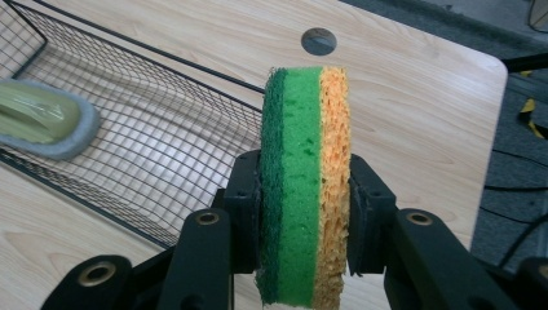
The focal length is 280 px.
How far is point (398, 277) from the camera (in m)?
0.072
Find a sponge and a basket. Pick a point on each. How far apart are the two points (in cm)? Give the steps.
Sponge: pixel (305, 133), depth ≈ 8.3 cm
Basket: pixel (149, 172), depth ≈ 32.1 cm
Difference in the image plane ≈ 15.3 cm
Depth difference = 32.1 - 8.3 = 23.8 cm
Distance = sqrt(difference in the image plane^2 + depth difference^2) = sqrt(15.3^2 + 23.8^2) = 28.3 cm
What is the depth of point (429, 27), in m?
1.135
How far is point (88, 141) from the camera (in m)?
0.324
